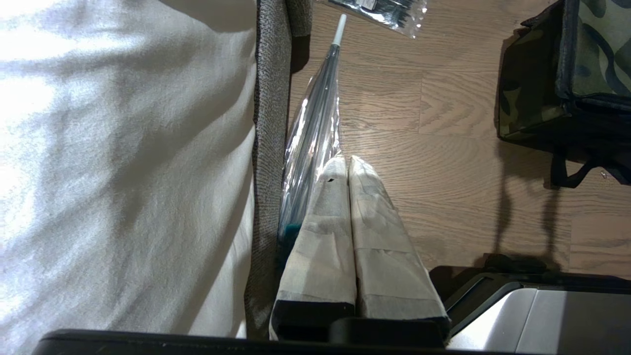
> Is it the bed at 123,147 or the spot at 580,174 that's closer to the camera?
the bed at 123,147
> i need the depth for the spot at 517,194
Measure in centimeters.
62.7 cm
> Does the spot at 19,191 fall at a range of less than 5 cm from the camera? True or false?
false
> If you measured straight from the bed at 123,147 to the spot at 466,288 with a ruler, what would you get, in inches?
18.1 in
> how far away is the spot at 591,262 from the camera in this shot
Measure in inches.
24.5 in
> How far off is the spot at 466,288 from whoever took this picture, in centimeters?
44.6 cm
